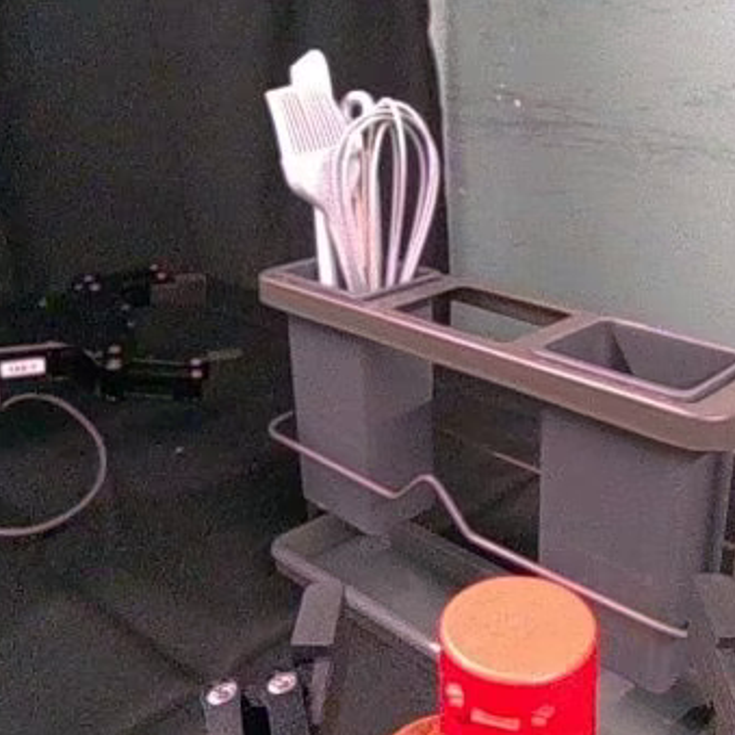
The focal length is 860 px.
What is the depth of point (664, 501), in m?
0.282
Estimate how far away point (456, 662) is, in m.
0.144
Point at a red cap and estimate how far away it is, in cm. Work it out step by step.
Location: (514, 677)
Endpoints: (439, 677), (599, 677)
Size in pixels = 599 - 439 = 160 px
True size ~ 2.8 cm
Distance from the camera = focal length * true size / size in pixels = 860 * 2.8 / 160 = 15.1 cm
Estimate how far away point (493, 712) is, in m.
0.141
